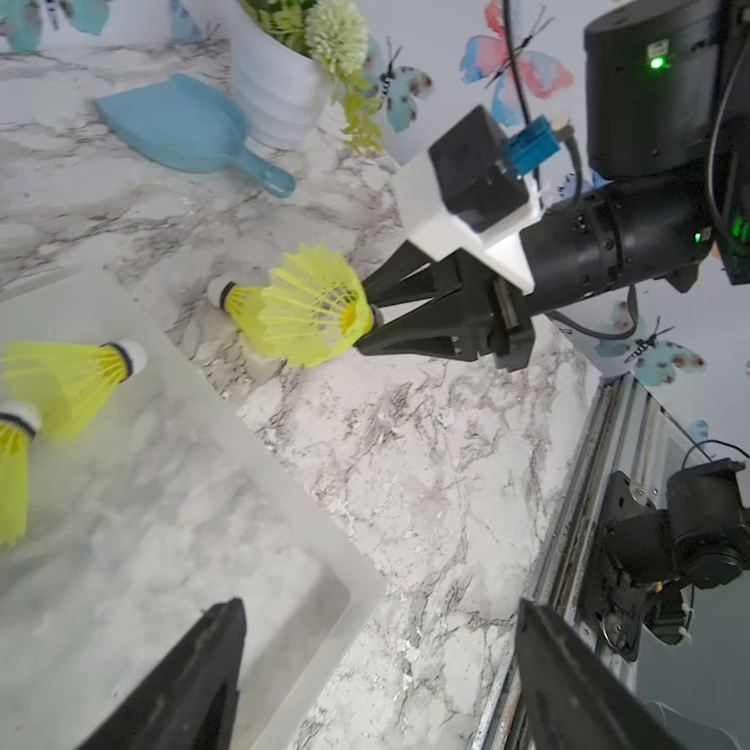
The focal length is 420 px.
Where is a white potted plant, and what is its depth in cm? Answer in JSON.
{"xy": [299, 42], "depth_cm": 43.1}
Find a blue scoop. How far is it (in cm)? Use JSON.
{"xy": [178, 120], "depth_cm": 46.0}
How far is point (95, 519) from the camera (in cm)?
27.1
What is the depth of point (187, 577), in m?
0.279
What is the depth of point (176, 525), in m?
0.289
